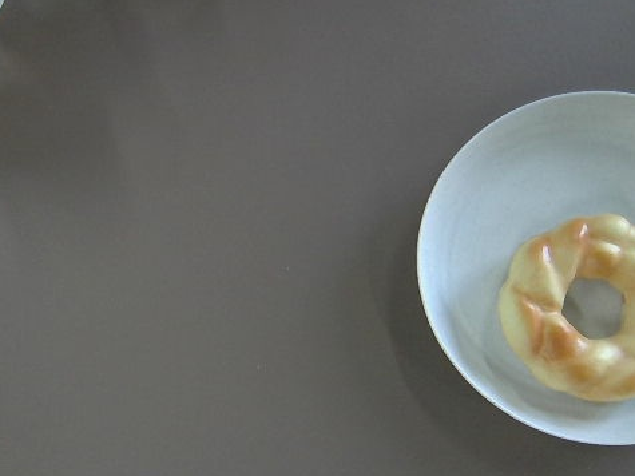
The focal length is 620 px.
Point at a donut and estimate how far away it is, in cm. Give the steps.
Location: (608, 369)
Endpoints: (575, 218), (575, 396)
Apparent size = 396 - 218 = 178 px
True size ≈ 9.6 cm
Depth = focal length * true size / apparent size = 620 * 9.6 / 178 = 33.4 cm
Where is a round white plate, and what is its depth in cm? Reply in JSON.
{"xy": [564, 158], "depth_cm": 36.7}
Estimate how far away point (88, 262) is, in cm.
40.3
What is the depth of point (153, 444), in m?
0.383
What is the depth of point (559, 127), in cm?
36.4
